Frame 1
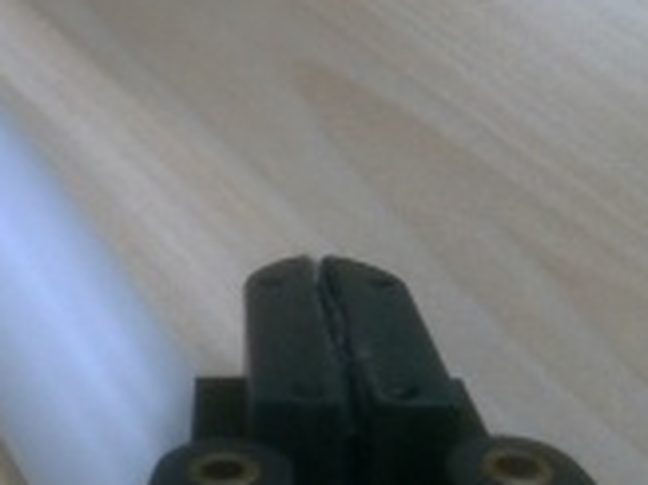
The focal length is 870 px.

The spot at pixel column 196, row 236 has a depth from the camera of 0.138 meters.
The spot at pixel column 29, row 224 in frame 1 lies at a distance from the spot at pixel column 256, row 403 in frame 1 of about 0.042 meters.
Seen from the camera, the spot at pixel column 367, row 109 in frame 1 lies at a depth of 0.154 meters.
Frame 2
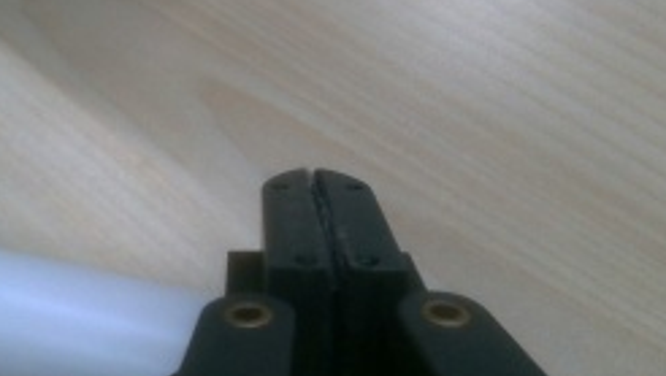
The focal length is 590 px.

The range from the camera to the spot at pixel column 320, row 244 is 0.084 meters.
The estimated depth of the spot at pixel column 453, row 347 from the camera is 0.068 meters.
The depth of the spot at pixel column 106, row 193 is 0.134 meters.
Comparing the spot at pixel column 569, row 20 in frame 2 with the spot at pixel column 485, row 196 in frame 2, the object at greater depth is the spot at pixel column 569, row 20 in frame 2.
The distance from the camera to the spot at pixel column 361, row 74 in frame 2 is 0.162 meters.
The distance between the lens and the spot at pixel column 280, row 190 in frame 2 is 0.098 meters.
